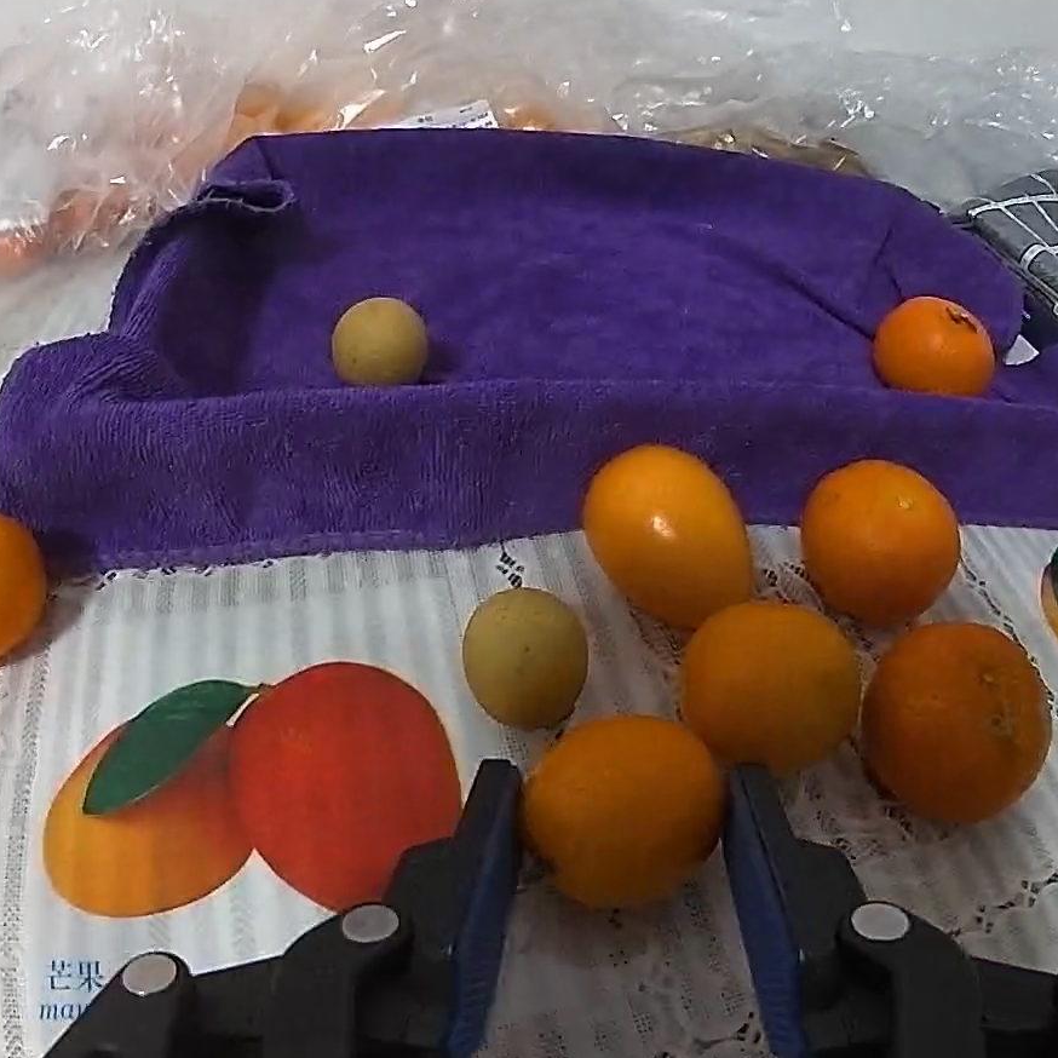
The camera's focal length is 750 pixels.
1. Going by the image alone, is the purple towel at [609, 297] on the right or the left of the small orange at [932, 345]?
Left.
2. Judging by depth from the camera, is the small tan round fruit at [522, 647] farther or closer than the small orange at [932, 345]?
Closer.
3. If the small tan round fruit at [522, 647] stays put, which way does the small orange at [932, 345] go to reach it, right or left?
Left.
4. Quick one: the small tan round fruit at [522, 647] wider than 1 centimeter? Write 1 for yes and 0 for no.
1
